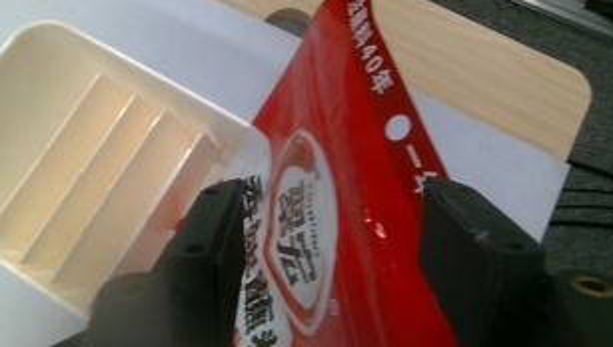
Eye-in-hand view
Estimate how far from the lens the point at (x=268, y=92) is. I'd estimate 34.7 centimeters.
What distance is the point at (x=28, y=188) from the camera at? 26.2 centimeters or so.
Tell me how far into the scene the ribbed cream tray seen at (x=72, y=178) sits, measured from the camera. 26.9 centimeters from the camera.
